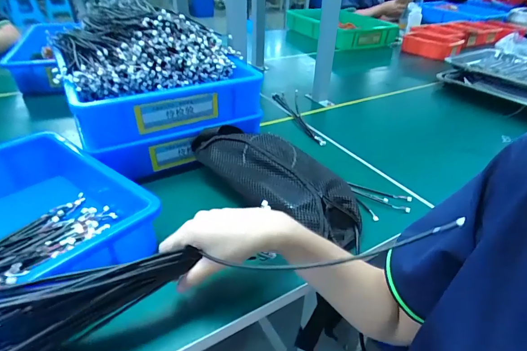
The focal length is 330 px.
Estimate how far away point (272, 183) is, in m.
0.464
